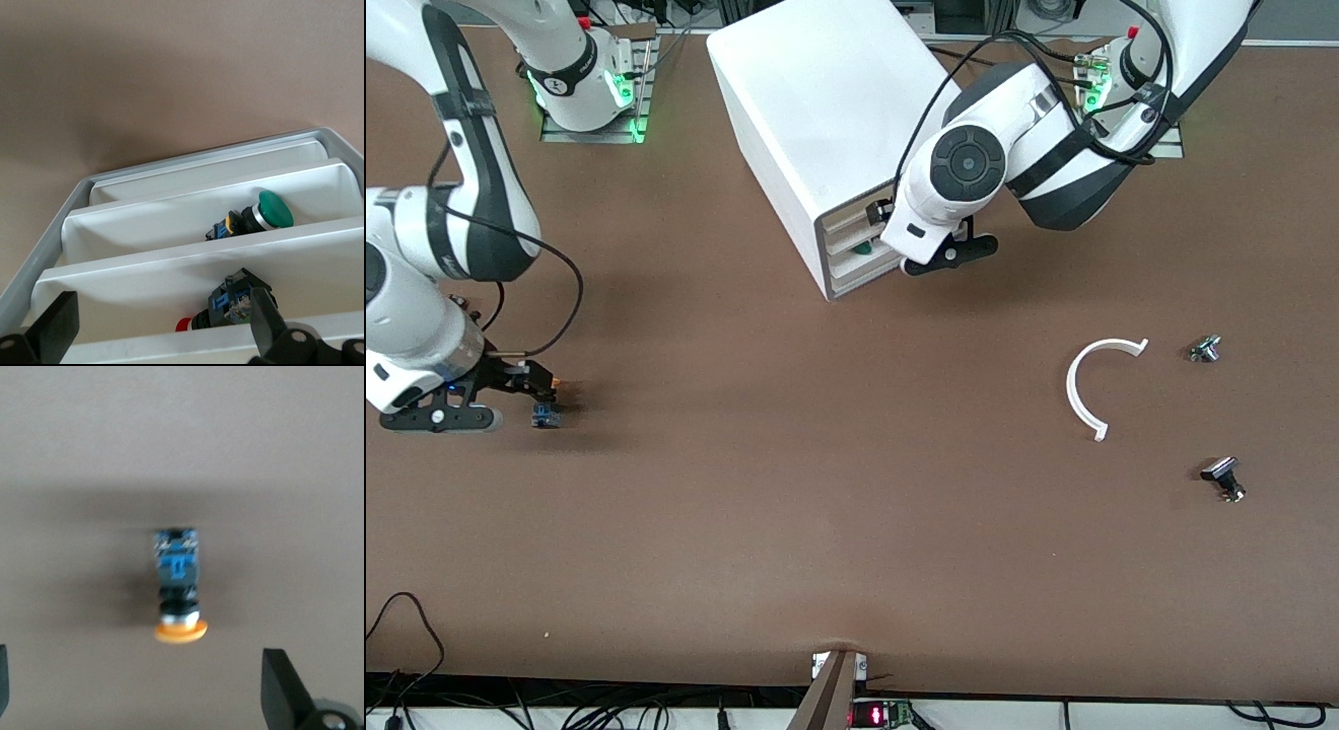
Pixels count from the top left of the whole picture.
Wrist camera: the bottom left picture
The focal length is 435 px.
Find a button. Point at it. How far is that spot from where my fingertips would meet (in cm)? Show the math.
Where the fingertips would meet: at (138, 658), depth ≈ 16.4 cm
Button: at (178, 593), depth ≈ 31.3 cm
Ahead = object depth − fingertip depth = 31.3 − 16.4 = 14.9 cm
Right of the fingertips ≈ 1.9 cm
Down from the fingertips ≈ 0.7 cm
Total distance = √(ahead² + right² + down²) = √(14.9² + 1.9² + 0.7²) = 15.0 cm
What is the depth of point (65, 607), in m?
0.340
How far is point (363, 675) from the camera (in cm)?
36.0
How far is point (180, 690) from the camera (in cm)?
35.4
